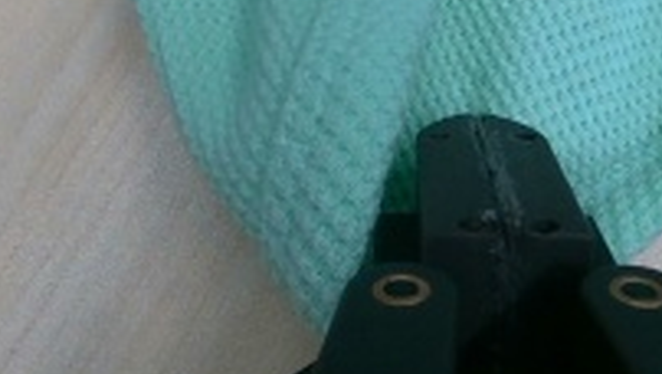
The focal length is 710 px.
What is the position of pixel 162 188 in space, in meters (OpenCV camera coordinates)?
(-0.026, 0.000, 0.115)

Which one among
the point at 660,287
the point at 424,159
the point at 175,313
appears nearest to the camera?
the point at 660,287

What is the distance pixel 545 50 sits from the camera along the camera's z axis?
96 mm

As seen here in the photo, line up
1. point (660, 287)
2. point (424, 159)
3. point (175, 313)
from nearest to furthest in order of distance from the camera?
point (660, 287) → point (424, 159) → point (175, 313)

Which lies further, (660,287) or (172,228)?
(172,228)

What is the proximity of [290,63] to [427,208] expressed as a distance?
2.8cm

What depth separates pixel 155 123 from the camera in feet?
0.37

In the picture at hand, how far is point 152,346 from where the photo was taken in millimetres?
109

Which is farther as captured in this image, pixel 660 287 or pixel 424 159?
pixel 424 159

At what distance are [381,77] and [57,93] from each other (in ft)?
0.19

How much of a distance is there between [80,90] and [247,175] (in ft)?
0.14

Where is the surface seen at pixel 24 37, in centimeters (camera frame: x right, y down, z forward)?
(-5.0, -2.5, 12.1)

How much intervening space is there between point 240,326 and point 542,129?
0.05 metres

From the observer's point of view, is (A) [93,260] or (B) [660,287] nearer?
(B) [660,287]

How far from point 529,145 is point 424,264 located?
2.5 cm

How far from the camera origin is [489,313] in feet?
0.25

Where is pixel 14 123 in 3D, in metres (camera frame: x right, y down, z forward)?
(-0.049, -0.010, 0.117)

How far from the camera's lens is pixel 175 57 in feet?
0.33

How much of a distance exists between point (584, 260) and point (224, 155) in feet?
0.15

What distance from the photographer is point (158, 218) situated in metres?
0.11

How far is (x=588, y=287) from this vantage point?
0.228ft

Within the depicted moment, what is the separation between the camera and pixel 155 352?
0.11m

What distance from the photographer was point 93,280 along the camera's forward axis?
0.11 m
